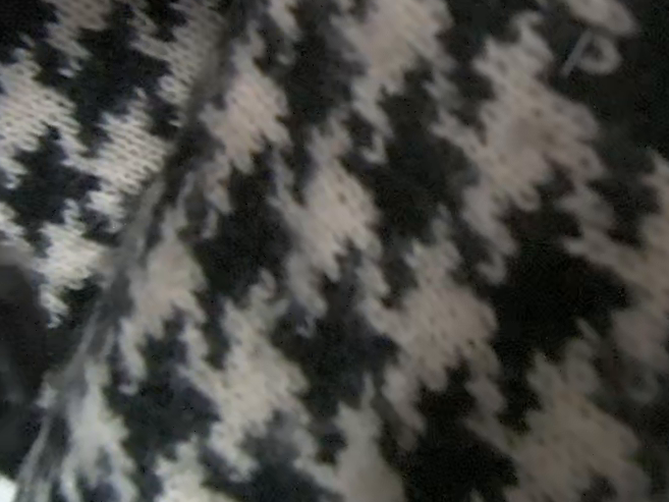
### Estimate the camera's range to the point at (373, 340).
The point at (373, 340) sits 10.0 cm from the camera.

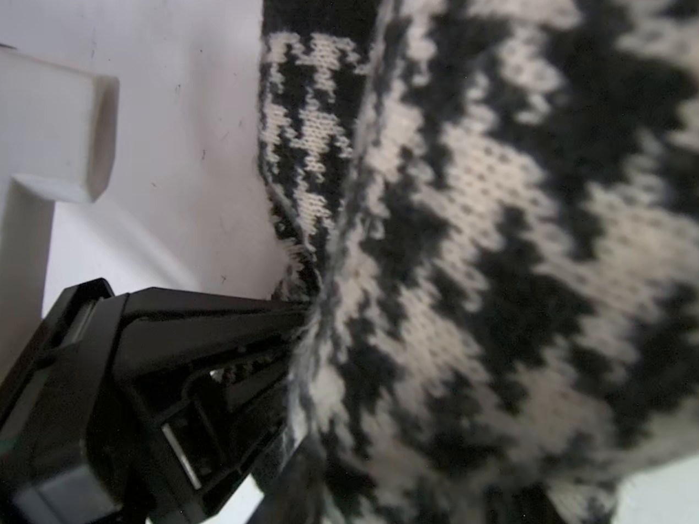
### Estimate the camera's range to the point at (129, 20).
The point at (129, 20) sits 18.6 cm from the camera.

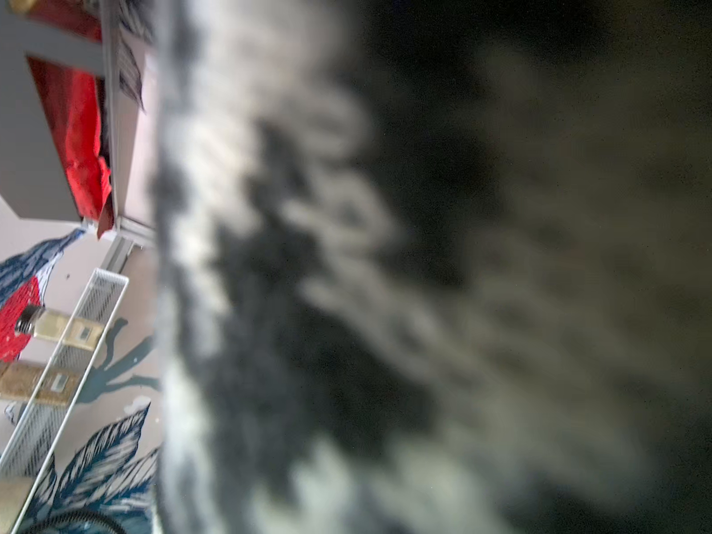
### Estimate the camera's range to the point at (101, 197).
The point at (101, 197) sits 16.8 cm from the camera.

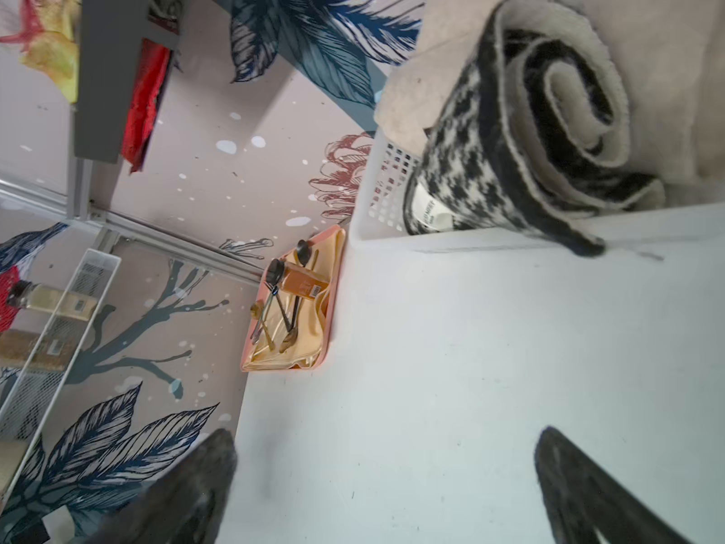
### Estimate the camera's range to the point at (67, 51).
The point at (67, 51) sits 26.2 cm from the camera.

